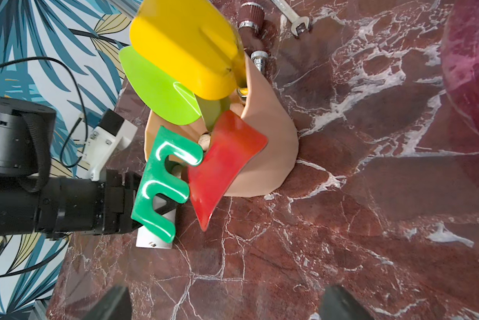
**Which side should the gripper move toward to decrease its distance from the silver wrench located at (300, 21)?
a. right b. left**
a.

**Would the gripper be moving away from the yellow plastic scoop located at (182, 34) if it traveled left?
a. Yes b. No**
b.

**Tell me whether the silver wrench located at (300, 21) has to head closer to the camera or farther from the camera to reach the yellow plastic scoop located at (182, 34).
a. farther b. closer**
b.

